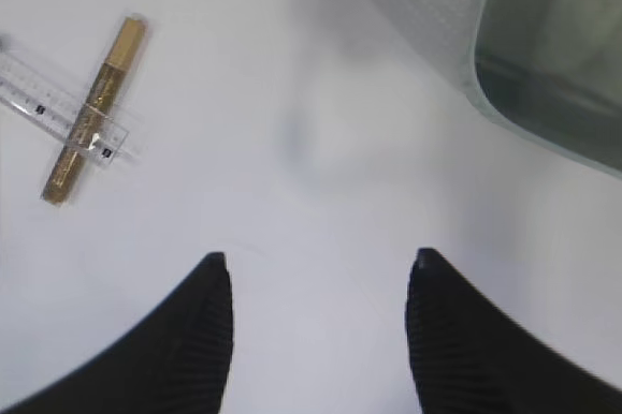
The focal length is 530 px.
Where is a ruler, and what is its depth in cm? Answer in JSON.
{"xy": [5, 78], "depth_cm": 34.7}
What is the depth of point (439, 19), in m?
0.32
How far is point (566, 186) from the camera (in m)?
0.32
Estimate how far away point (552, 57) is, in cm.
31.6
